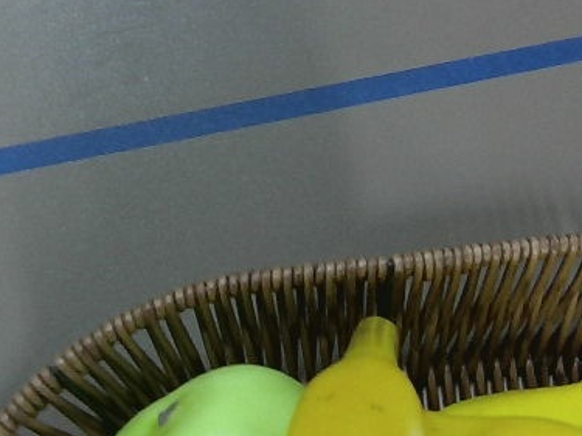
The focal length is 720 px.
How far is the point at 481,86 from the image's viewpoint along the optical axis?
281mm

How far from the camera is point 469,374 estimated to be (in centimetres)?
24.7

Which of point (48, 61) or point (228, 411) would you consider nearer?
point (228, 411)

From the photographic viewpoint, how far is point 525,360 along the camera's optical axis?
0.25 m

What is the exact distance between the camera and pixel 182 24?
0.28 metres

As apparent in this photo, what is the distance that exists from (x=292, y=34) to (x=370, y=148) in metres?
0.05

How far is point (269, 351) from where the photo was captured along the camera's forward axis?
23.0 centimetres

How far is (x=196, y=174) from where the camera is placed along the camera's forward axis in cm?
26.3

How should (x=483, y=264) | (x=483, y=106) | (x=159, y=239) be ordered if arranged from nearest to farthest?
(x=483, y=264)
(x=159, y=239)
(x=483, y=106)

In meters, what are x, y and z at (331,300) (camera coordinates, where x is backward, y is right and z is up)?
(-0.220, 0.012, -0.025)

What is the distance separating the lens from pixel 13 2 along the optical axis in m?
0.27

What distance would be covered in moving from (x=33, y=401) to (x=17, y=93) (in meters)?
0.12

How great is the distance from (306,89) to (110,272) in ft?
0.33

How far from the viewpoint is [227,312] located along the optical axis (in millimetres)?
215

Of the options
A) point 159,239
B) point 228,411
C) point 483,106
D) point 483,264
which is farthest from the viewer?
point 483,106

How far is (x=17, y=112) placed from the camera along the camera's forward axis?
0.857ft

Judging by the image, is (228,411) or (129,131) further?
(129,131)

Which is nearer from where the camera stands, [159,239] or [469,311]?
[469,311]

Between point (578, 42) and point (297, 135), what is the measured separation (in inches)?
4.70

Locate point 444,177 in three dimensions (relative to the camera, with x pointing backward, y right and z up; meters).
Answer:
(-0.271, 0.058, 0.015)

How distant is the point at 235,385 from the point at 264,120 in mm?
112

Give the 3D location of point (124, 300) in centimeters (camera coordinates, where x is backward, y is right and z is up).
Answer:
(-25.1, -5.9, -2.9)

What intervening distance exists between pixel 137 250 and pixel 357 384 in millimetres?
120
